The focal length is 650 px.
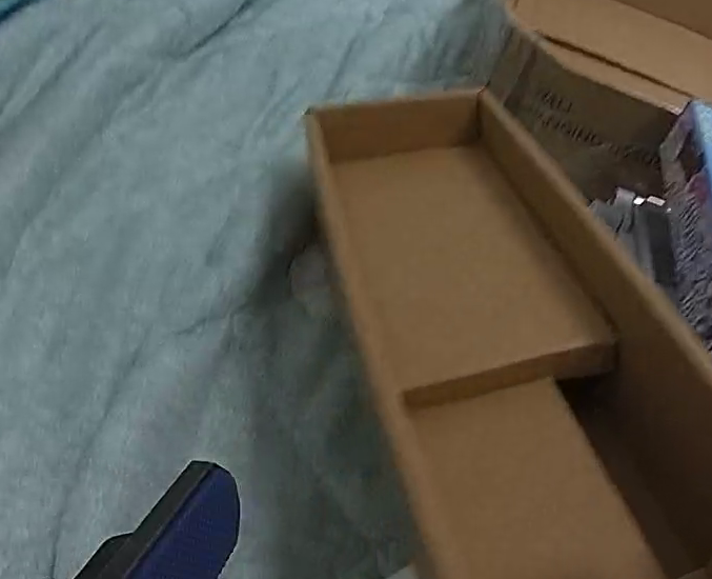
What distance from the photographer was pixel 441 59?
44.4 cm

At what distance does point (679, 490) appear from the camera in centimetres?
15.4

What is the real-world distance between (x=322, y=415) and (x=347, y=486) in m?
0.031

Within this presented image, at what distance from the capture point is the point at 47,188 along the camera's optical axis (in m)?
0.283

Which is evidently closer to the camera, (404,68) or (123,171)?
(123,171)

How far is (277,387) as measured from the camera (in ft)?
0.819

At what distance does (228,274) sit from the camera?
0.280 metres

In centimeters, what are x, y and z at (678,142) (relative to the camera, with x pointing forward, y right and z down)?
(26.0, 14.3, -6.7)

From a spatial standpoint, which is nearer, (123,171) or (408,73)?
(123,171)

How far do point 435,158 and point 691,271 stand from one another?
0.361 ft

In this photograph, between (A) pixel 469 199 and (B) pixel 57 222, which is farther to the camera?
(B) pixel 57 222

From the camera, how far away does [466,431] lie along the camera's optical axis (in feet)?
0.560

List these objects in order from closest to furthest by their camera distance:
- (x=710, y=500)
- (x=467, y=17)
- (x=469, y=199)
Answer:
(x=710, y=500) < (x=469, y=199) < (x=467, y=17)

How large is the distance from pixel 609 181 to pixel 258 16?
0.264 meters

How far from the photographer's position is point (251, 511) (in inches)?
8.42

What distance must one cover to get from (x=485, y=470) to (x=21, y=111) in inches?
11.51

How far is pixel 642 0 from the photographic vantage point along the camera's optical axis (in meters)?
0.575

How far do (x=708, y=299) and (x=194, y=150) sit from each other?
0.253 meters

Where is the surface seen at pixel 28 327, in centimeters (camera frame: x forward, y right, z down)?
(24.4, -13.7, 1.6)

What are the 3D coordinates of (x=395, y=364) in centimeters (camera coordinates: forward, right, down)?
(17.9, 1.1, 2.1)

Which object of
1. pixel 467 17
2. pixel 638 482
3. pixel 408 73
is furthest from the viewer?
pixel 467 17

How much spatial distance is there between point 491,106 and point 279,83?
17.0 centimetres

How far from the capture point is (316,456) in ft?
0.765
